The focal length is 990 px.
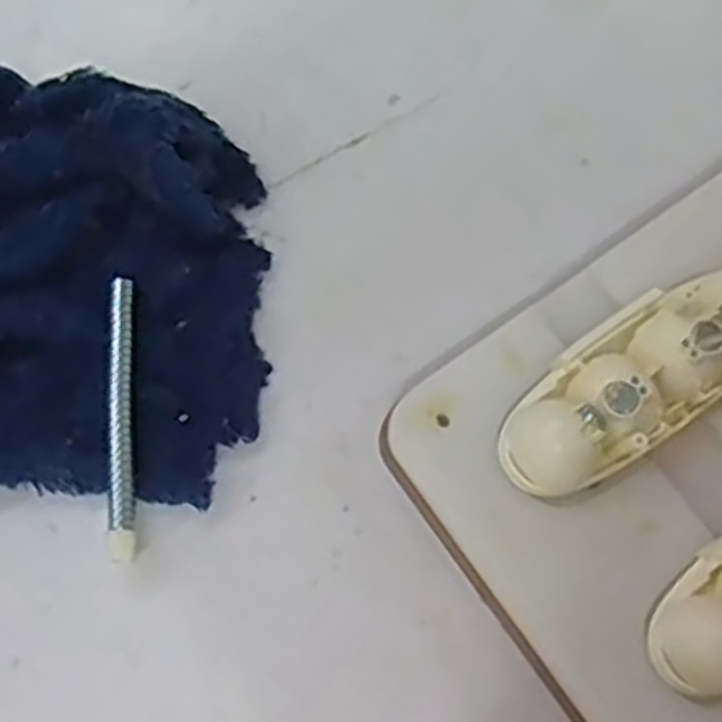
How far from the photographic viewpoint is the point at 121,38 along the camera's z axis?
23.6 centimetres

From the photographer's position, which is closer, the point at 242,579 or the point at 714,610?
the point at 714,610

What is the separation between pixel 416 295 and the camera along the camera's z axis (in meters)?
0.227

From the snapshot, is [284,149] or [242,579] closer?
[242,579]

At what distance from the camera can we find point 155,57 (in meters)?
0.236

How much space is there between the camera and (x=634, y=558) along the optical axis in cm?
19.9

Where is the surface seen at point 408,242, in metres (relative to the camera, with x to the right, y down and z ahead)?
(0.011, -0.027, 0.231)

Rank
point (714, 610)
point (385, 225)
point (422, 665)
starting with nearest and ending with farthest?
point (714, 610), point (422, 665), point (385, 225)

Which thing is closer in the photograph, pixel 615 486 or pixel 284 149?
pixel 615 486

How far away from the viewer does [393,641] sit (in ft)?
0.691

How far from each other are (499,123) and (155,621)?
0.459 feet

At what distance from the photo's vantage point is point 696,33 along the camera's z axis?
0.253m

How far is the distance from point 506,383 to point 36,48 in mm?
137

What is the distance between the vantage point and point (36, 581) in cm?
20.5

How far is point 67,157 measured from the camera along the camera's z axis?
0.213 m

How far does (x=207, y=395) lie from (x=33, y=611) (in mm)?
59

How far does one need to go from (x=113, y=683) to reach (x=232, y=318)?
0.082 m

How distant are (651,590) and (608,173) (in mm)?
98

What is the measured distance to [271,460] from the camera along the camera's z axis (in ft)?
0.709

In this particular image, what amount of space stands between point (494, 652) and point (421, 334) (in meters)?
0.070

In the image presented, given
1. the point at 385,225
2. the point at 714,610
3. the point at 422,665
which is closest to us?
the point at 714,610

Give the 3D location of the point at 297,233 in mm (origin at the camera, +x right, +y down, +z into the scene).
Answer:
(-15, -29, 228)

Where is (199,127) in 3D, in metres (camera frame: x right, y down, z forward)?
(-0.036, -0.052, 0.221)
